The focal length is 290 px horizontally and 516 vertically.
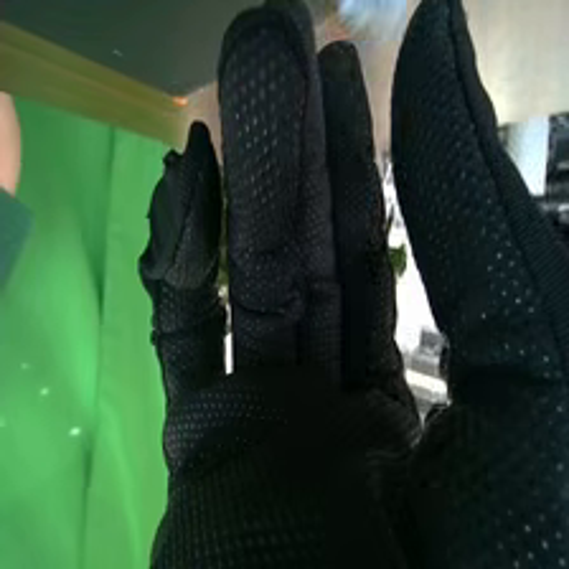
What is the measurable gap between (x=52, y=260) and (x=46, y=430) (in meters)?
0.306

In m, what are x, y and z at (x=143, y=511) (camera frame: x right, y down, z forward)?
(-0.536, 0.482, 1.060)

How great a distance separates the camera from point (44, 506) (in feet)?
2.991

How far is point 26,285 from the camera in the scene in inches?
33.37

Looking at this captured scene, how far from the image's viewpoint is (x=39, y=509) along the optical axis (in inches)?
35.56

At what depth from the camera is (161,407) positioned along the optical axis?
106.1cm

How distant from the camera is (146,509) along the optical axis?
3.491 feet

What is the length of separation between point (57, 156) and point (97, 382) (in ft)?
1.403

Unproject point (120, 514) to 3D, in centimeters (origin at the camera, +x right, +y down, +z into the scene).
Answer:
(-60.4, 47.4, 103.0)

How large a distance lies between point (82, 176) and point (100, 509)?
649mm

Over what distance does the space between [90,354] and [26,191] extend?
1.087 ft

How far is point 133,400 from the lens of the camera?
39.91 inches

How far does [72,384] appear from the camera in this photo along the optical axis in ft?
3.086

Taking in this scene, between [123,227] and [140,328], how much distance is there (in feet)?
0.677

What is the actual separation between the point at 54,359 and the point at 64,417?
0.381 ft

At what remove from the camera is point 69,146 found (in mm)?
896

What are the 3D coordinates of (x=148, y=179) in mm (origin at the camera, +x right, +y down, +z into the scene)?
(-487, -203, 1002)

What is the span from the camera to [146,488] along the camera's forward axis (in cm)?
105.8
